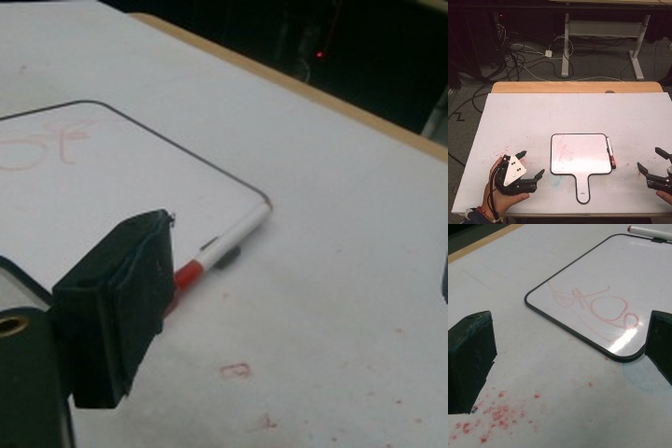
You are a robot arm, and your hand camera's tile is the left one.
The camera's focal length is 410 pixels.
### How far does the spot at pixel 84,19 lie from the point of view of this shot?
0.559 meters

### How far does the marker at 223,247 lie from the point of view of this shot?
0.246 meters

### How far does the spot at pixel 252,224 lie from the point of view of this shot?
0.272 meters

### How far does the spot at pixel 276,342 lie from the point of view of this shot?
0.206 meters

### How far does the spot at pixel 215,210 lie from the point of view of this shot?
0.279 meters

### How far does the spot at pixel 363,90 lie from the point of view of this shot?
1.752 meters

